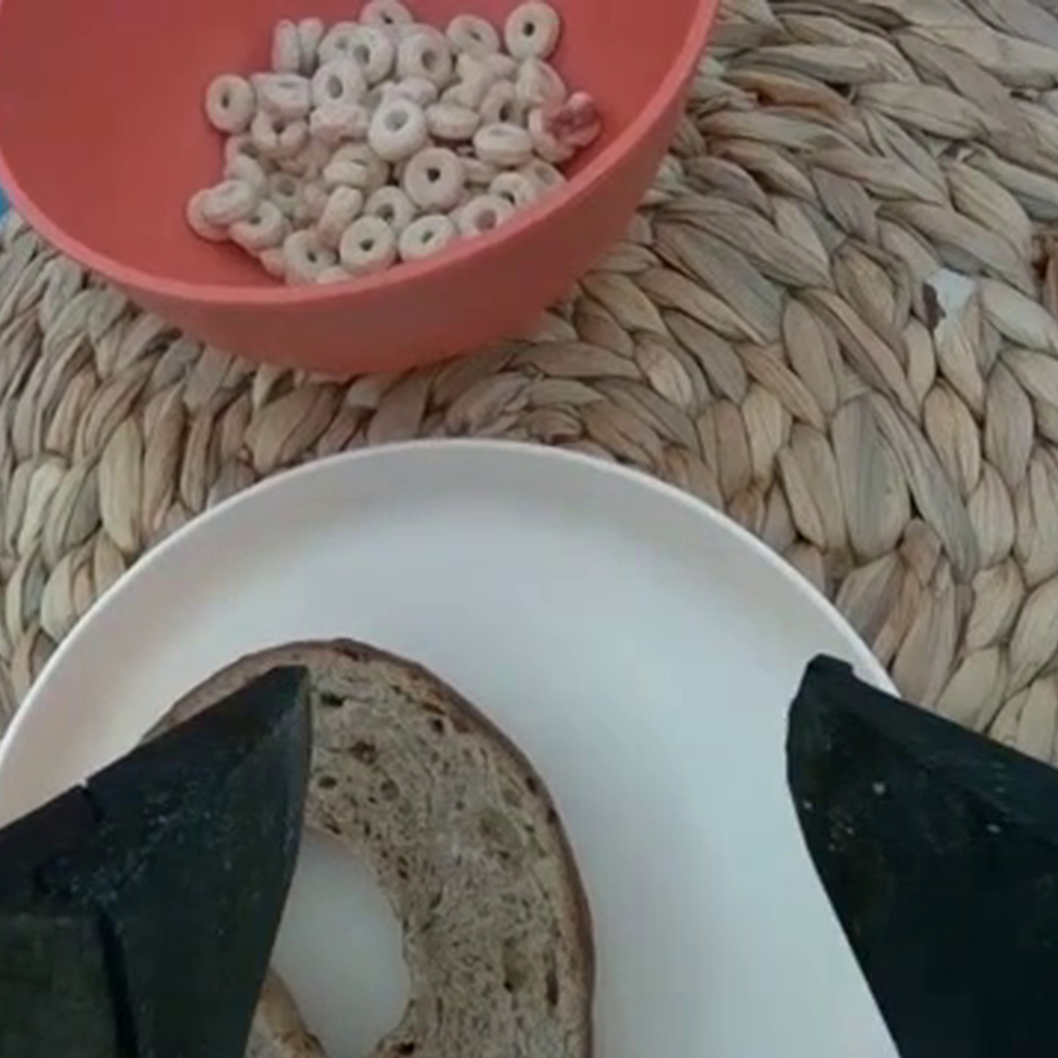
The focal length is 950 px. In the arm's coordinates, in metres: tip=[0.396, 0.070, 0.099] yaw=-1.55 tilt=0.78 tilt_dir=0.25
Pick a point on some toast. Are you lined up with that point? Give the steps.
Toast: at (429, 799)
Going straight down, the gripper lands at: (600, 792)
Offset right in the picture ≈ -0.029 m
Offset up in the picture ≈ -0.002 m
Picture right, in the arm's axes = (cos(yaw), sin(yaw)) = (cos(-1.55), sin(-1.55)) = (0.021, -1.000)
Picture up, in the arm's axes = (-sin(yaw), cos(yaw)) = (1.000, 0.021)
Move = offset right × picture right + offset up × picture up = -0.029 × (0.021, -1.000) + (-0.002) × (1.000, 0.021) = (-0.003, 0.029) m
Target = tip + move = (0.396, 0.070) + (-0.003, 0.029) = (0.393, 0.099) m
Length of the move = √((-0.003)² + 0.029²) = 0.029 m
Lined up (within 0.02 m)? 0.029 ≥ 0.02, so no
